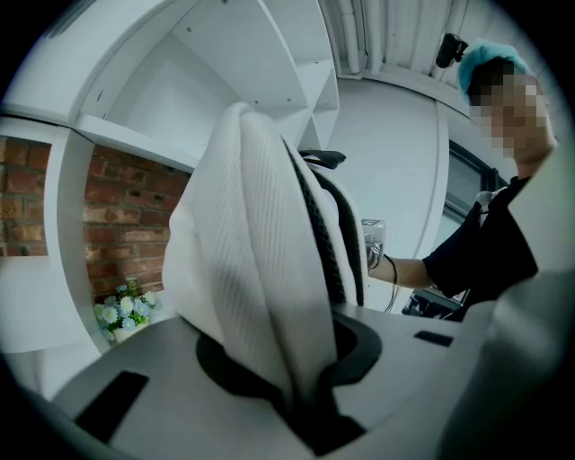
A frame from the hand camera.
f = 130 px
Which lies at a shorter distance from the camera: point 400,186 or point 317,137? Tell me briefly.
Point 317,137 sits closer.
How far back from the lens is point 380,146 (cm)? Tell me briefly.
Maybe 78.4 centimetres.
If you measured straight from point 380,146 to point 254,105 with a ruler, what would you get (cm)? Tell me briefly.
~90.1 centimetres
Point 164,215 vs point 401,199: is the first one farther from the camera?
nope
